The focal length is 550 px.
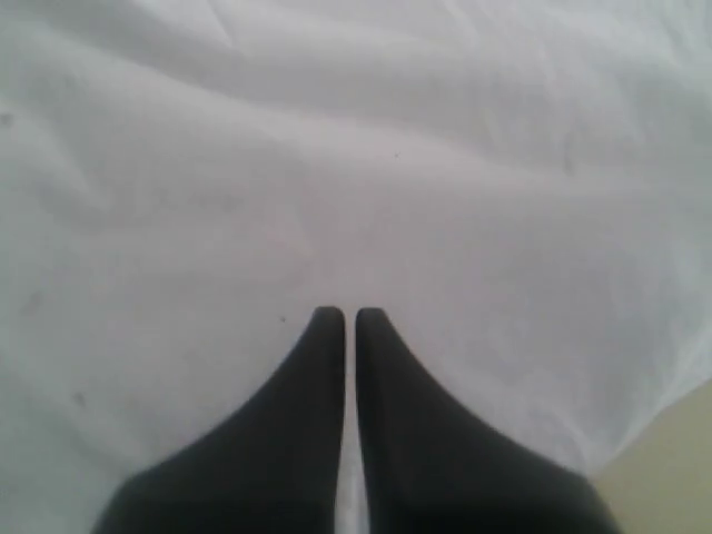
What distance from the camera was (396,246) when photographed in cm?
17.6

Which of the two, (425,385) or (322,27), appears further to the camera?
(322,27)

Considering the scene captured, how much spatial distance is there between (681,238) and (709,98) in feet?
0.202

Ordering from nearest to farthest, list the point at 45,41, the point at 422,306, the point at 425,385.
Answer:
1. the point at 425,385
2. the point at 45,41
3. the point at 422,306

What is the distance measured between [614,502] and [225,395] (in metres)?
0.143

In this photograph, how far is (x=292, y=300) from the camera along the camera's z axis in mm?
164

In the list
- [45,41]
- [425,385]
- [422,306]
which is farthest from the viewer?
[422,306]

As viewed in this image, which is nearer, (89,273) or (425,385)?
(425,385)

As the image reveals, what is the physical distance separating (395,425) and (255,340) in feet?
0.284

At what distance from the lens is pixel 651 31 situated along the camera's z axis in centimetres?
21.9

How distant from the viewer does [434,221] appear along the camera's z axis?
18.1 centimetres

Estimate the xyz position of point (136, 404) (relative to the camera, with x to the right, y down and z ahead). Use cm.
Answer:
(-5.8, 4.3, 14.7)

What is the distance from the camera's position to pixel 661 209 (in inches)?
8.43

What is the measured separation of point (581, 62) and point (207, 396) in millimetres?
175

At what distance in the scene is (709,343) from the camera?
21.7 cm

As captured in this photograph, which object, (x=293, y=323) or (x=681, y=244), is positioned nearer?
(x=293, y=323)

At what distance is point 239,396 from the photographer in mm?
156

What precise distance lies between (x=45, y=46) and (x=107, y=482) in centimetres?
11.0

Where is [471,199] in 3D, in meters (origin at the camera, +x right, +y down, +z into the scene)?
(0.040, -0.015, 0.187)

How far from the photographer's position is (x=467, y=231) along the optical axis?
0.608 feet

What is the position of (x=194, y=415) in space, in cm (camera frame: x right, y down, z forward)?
(-4.4, 4.8, 15.2)

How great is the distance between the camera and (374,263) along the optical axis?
17.3cm

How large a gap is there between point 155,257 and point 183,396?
0.039 meters
